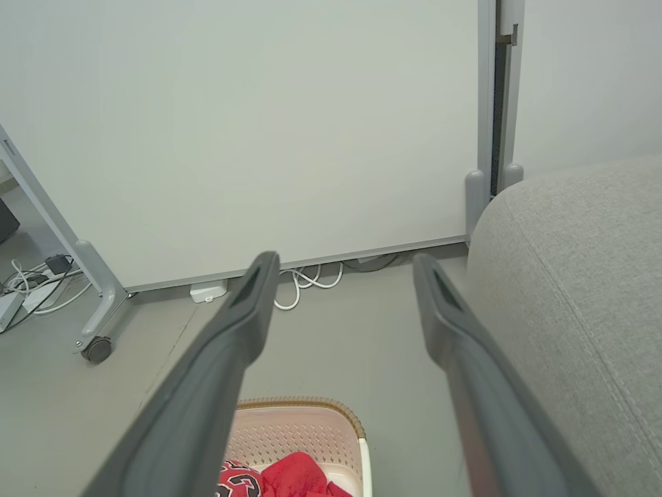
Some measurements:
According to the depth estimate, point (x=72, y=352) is 89.0cm from the camera.
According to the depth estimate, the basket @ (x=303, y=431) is 47.8cm from the camera.
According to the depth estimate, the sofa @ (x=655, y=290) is 22.7cm from the camera.
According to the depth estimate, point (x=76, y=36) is 58.9cm from the camera.
